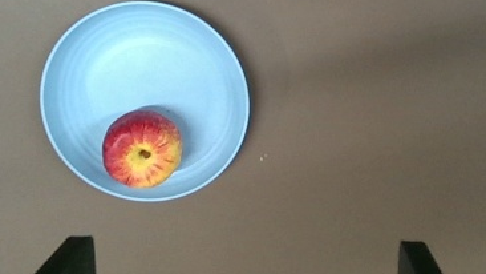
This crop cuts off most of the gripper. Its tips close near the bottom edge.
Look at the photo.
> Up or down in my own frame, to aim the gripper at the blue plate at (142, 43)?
up
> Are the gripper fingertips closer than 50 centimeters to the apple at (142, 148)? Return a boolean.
true
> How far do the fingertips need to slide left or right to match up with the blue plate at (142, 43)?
left 4.9 inches
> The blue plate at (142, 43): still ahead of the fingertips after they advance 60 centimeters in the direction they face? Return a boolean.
false
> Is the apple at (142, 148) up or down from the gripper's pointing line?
down
